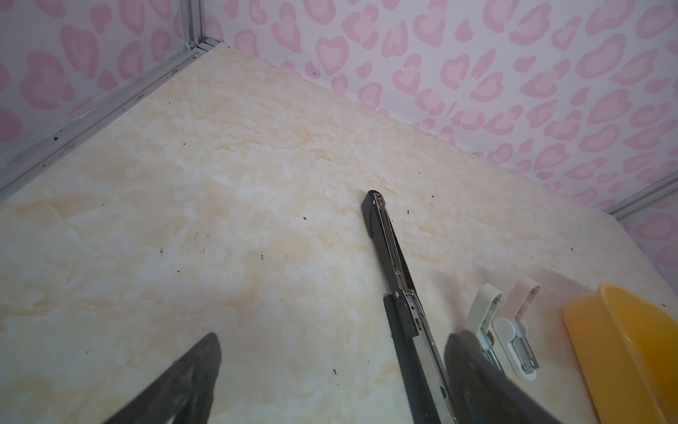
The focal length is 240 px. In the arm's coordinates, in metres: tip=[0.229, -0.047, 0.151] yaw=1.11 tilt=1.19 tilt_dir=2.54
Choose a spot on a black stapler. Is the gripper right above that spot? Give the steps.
Black stapler: at (400, 293)
Spot straight below the gripper: (269, 389)
Offset right in the picture ~ 0.127 m
Offset up in the picture ~ 0.082 m
Picture right, in the arm's axes = (cos(yaw), sin(yaw)) = (cos(1.11), sin(1.11)) = (0.445, 0.896)
Picture up, in the arm's axes = (-sin(yaw), cos(yaw)) = (-0.896, 0.445)
Move = offset right * picture right + offset up * picture up = 0.127 * (0.445, 0.896) + 0.082 * (-0.896, 0.445) = (-0.017, 0.150) m
New position = tip + move = (0.229, -0.047) + (-0.017, 0.150) = (0.212, 0.103) m
Length of the move = sqrt((-0.017)**2 + 0.150**2) = 0.151 m
Lined up (within 0.02 m)? 0.151 >= 0.02, so no
